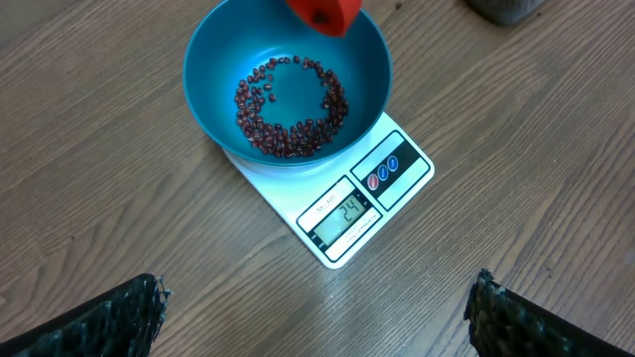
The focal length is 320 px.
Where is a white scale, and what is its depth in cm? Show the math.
Location: (335, 197)
Edge pixels: (279, 214), (388, 117)
Size in the image = √((388 − 279)² + (214 − 117)²) = 146 px
Real size ≈ 14.9 cm
Depth = focal length × real size / size in the image = 320 × 14.9 / 146 = 32.7 cm
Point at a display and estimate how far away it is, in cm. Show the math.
Location: (340, 218)
Edge pixels: (320, 237), (358, 202)
Size in the image = √((358 − 320)² + (237 − 202)²) = 52 px
Real size ≈ 5.0 cm
Depth = focal length × real size / size in the image = 320 × 5.0 / 52 = 30.8 cm
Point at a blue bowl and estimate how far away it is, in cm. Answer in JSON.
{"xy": [250, 31], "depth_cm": 29.8}
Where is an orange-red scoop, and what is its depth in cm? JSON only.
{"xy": [324, 20], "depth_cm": 23.4}
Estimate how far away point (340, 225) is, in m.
0.308
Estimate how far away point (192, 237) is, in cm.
31.7
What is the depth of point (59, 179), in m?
0.328
